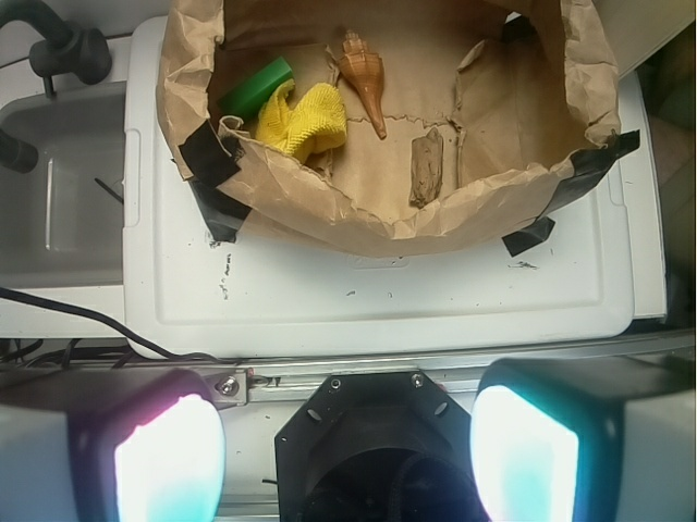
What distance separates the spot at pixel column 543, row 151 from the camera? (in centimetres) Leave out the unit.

27.1

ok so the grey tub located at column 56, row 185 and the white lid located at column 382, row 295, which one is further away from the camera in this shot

grey tub

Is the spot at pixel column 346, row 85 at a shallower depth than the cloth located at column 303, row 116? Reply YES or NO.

NO

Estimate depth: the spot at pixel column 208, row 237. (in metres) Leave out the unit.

0.285

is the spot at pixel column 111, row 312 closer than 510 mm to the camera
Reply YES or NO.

YES

